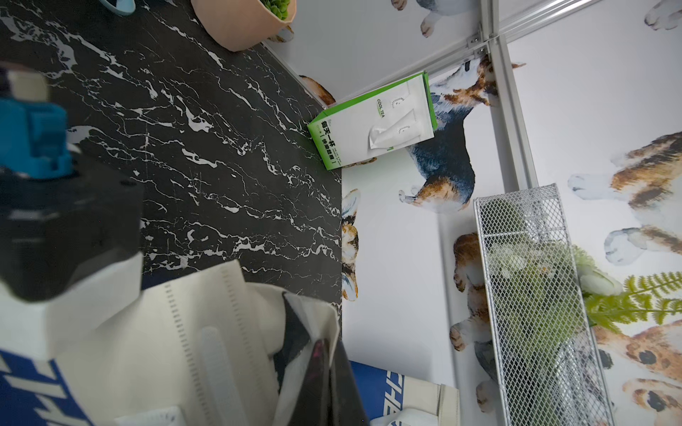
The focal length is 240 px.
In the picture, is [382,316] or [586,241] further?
[382,316]

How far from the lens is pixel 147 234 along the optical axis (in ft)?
0.938

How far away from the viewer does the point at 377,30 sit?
1.797 ft

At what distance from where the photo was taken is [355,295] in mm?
631

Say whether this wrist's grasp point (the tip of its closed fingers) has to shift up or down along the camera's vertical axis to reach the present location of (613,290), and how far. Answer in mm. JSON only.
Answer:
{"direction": "down", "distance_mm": 32}

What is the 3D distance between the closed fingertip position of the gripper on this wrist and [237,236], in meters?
0.330

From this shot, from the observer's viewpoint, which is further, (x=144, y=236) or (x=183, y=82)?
(x=183, y=82)

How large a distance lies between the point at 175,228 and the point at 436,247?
50.6cm

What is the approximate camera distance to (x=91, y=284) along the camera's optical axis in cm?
7.0

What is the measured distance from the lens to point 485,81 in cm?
56.0

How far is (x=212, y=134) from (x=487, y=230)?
0.464 meters

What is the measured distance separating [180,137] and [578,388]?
639mm

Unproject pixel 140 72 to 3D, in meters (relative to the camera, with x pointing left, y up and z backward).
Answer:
(0.243, 0.172, -0.304)

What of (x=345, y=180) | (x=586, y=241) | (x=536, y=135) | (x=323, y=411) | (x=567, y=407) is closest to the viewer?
(x=323, y=411)

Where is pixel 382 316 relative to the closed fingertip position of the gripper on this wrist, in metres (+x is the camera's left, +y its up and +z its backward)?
(-0.124, -0.177, -0.485)

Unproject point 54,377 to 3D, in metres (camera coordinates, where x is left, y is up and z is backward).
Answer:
(0.103, -0.056, -0.088)

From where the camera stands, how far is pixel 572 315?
1.024 feet

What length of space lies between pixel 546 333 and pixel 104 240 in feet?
1.531

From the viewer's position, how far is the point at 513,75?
1.735 ft

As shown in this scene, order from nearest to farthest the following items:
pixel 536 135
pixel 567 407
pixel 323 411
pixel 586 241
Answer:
pixel 323 411 < pixel 567 407 < pixel 586 241 < pixel 536 135

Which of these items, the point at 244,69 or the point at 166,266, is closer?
the point at 166,266

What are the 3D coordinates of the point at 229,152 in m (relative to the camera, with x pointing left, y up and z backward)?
(0.168, 0.098, -0.394)

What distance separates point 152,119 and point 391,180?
51.9 centimetres

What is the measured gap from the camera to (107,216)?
68 millimetres

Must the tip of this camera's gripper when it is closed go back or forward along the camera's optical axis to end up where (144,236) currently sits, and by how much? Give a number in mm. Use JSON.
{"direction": "forward", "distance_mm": 188}

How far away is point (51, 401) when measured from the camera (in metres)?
0.091

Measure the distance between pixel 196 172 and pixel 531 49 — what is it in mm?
713
